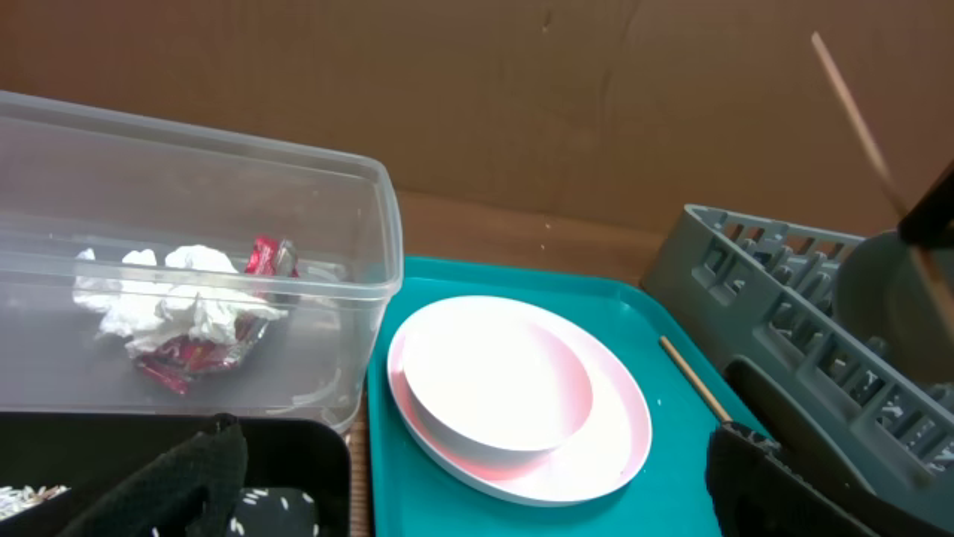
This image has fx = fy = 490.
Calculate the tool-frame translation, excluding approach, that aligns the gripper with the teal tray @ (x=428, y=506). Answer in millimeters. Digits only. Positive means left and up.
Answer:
26, -157
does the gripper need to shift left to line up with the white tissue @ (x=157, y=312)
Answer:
Yep
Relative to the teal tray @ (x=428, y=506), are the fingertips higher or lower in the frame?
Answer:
Higher
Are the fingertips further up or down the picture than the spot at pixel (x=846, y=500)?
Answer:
Up
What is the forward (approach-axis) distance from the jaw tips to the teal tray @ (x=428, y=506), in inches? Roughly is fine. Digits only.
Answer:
4
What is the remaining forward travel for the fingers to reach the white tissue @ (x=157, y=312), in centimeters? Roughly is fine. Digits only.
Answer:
12
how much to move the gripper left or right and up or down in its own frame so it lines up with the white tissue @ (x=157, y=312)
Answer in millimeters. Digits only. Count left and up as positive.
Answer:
145, -41
